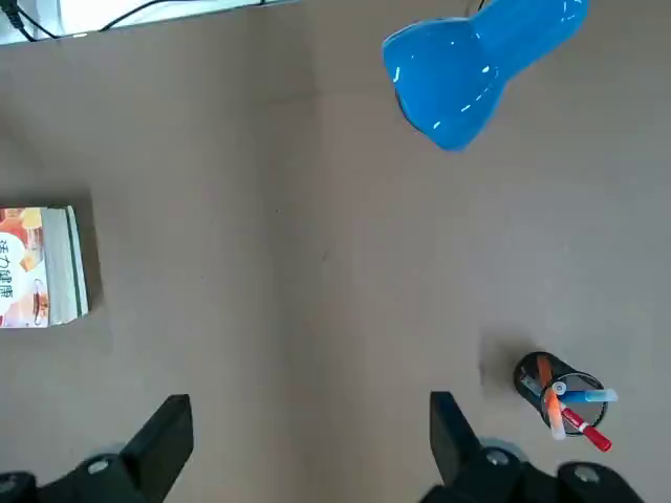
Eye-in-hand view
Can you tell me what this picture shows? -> A plain greyish-brown surface seen from above holds a thick book, a glossy blue scoop-shaped object and a black holder of pens, with black gripper parts at the bottom edge.
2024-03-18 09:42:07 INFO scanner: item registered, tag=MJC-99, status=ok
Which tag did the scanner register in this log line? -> The scanner registered the tag MJC-99.
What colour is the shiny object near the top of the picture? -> The shiny object is bright blue.
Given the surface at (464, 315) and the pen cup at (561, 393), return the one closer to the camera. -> the pen cup at (561, 393)
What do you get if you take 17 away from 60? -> 43
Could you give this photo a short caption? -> A robot's view of a few objects spread across a plain surface.
